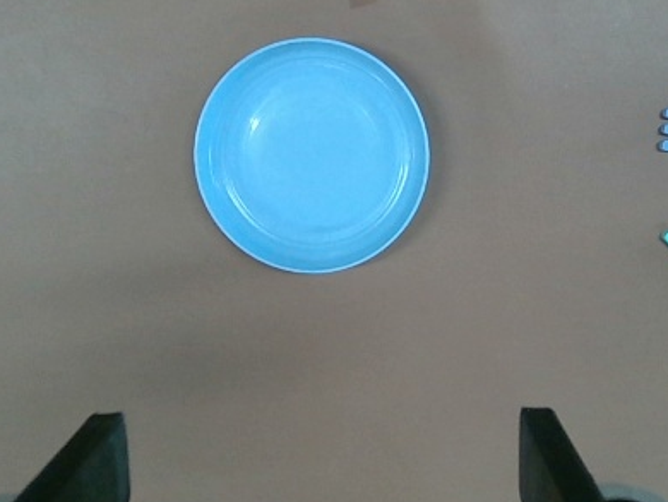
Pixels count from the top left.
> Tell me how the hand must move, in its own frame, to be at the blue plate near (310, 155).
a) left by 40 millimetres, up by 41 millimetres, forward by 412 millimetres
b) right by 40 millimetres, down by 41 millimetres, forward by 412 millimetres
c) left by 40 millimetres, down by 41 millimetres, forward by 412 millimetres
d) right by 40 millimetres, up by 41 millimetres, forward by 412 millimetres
a
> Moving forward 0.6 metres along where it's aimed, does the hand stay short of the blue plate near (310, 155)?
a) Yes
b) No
b
